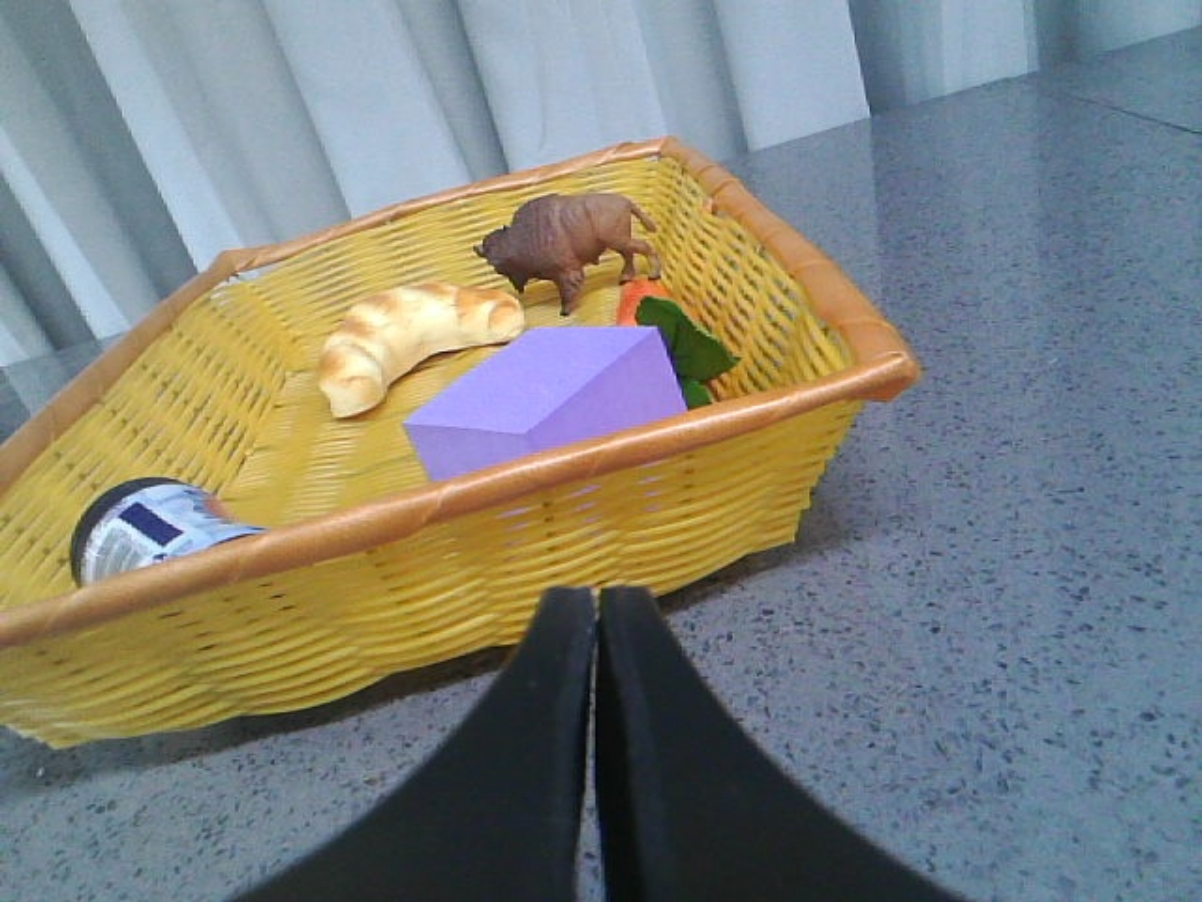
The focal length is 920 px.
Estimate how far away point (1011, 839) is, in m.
0.183
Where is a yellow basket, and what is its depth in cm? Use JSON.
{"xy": [385, 572], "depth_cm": 21.5}
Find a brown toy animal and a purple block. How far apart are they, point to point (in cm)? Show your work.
Brown toy animal: pixel (556, 233), depth ≈ 47.2 cm
Purple block: pixel (566, 384), depth ≈ 25.2 cm
Gap across the image ≈ 8.8 cm
Depth gap = 47.2 - 25.2 = 22.0 cm
Distance = sqrt(gap across the image^2 + depth gap^2) = sqrt(8.8^2 + 22.0^2) = 23.7 cm
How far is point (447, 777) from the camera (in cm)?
7.3
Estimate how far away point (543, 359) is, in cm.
27.8
